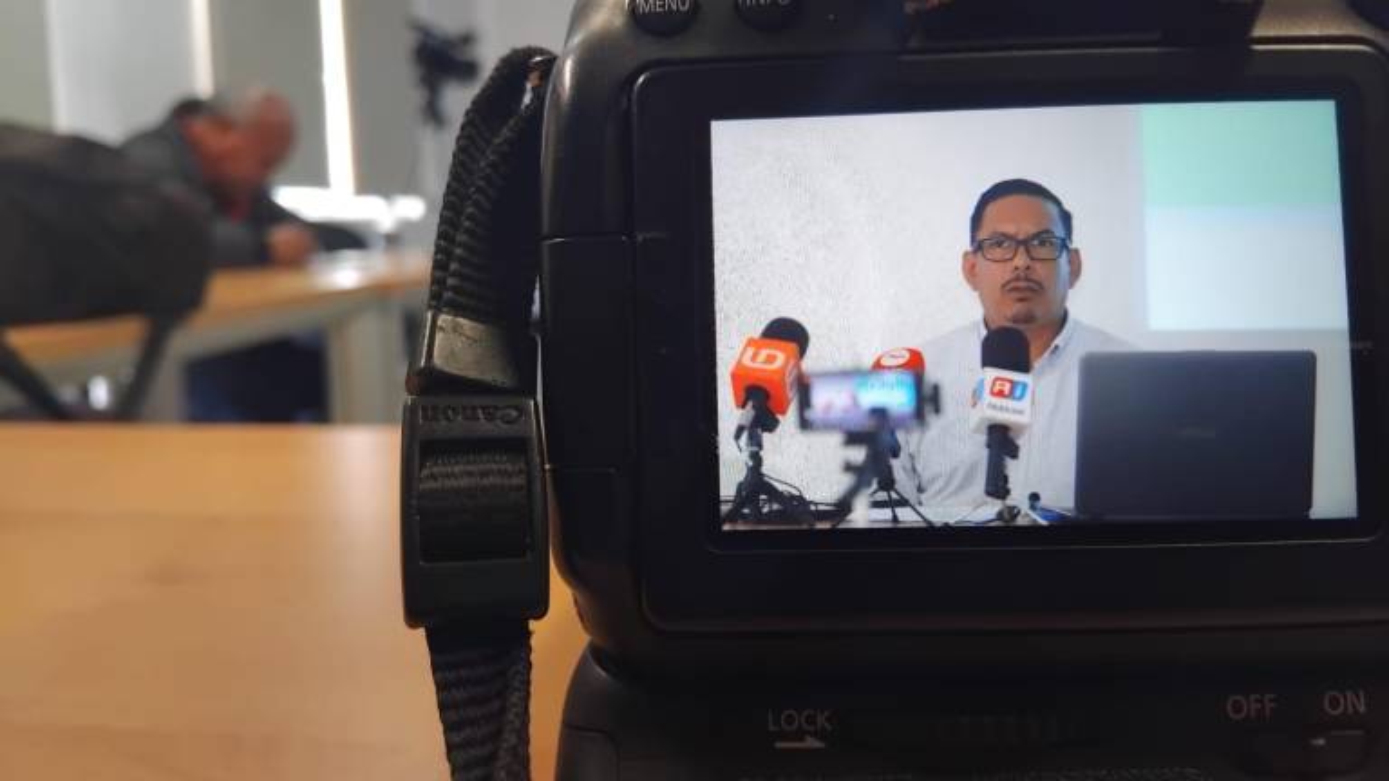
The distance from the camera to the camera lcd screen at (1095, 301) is 191mm.
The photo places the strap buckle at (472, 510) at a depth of 190mm.
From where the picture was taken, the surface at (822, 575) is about 189mm away.
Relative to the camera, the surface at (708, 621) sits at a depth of 190mm.
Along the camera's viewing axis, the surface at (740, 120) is 188mm out.
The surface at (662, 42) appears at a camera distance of 186mm.
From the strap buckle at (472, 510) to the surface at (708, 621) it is 26mm.
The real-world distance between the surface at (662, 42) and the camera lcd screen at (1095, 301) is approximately 51mm.
